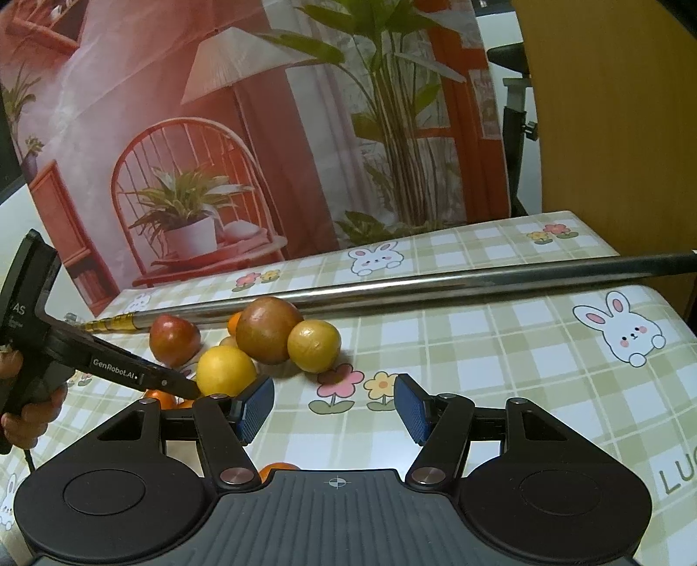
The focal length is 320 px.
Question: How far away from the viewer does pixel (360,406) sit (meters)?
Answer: 0.251

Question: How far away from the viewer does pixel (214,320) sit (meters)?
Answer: 0.407

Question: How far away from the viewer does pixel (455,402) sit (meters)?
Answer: 0.090

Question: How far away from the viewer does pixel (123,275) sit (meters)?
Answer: 0.792

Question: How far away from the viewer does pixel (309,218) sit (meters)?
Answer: 0.691

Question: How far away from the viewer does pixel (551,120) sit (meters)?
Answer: 0.359

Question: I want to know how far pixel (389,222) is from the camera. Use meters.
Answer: 0.678

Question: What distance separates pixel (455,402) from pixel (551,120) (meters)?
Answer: 0.507

